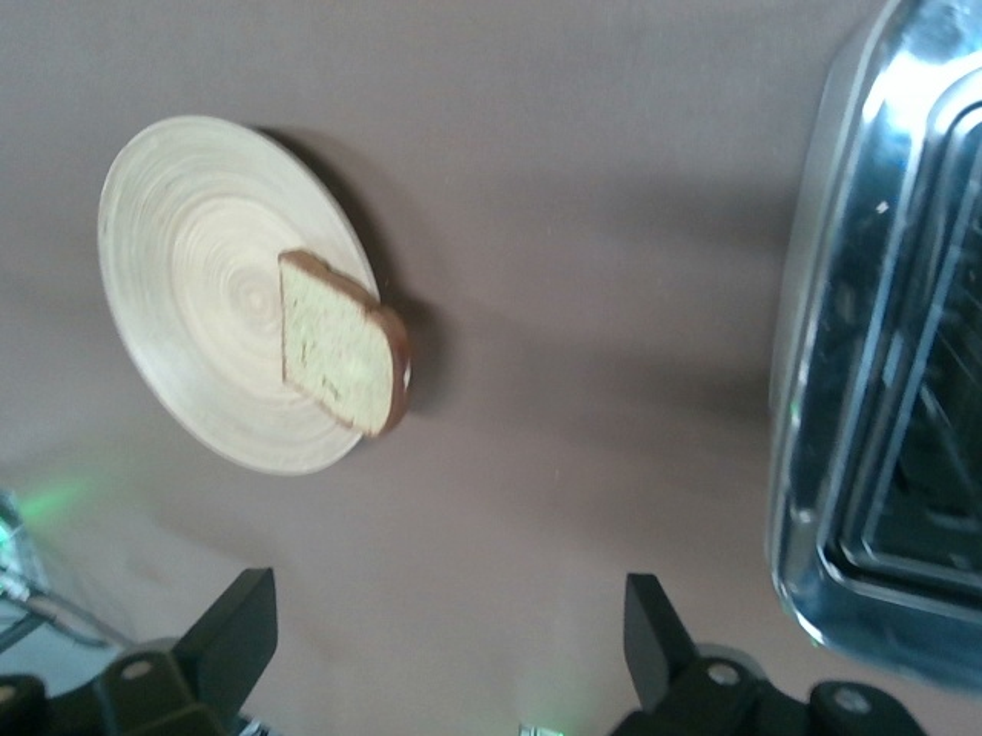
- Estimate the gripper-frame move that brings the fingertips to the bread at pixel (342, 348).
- left 9.8 cm; up 4.4 cm; forward 28.1 cm
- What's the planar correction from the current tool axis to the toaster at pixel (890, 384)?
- right 13.5 cm; up 5.3 cm
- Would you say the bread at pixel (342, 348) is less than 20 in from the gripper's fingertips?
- yes
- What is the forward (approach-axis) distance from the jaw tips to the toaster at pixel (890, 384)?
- 2.5 cm
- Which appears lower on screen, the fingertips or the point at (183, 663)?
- the point at (183, 663)
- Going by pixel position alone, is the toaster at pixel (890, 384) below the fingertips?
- no
